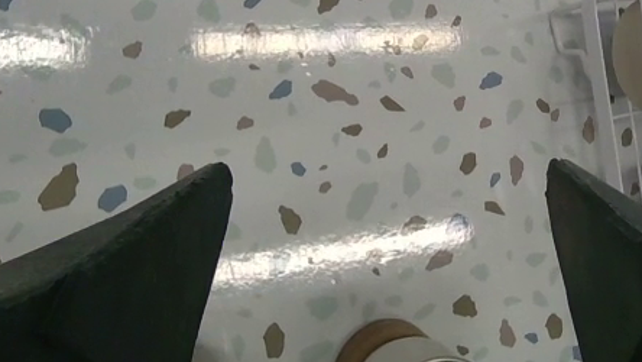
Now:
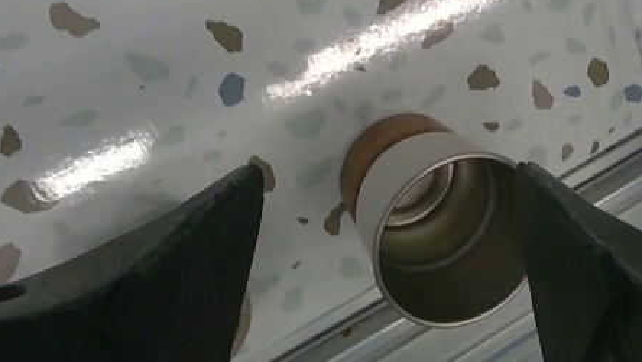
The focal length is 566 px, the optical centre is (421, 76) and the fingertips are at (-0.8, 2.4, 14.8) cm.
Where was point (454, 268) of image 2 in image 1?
out of view
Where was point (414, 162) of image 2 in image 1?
[409, 358]
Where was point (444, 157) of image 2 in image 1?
[433, 357]
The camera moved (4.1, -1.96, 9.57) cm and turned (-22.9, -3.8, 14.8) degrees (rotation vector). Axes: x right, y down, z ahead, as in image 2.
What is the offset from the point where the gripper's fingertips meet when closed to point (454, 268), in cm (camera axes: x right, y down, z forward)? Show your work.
Match in image 1: out of view, so can't triangulate
Estimated depth ≈ 27.0 cm
Right of the camera = (x - centre x) × depth / focal length = (454 - 421) × 27.0 / 566 = 1.6 cm
Down from the camera = (y - centre y) × depth / focal length = (268 - 76) × 27.0 / 566 = 9.2 cm
From the fingertips = (right, down, depth) - fingertips = (1.6, 9.2, 27.0) - (-0.8, 2.4, 14.8) = (2.4, 6.8, 12.2) cm
If I closed now, would that point be between the fingertips? no
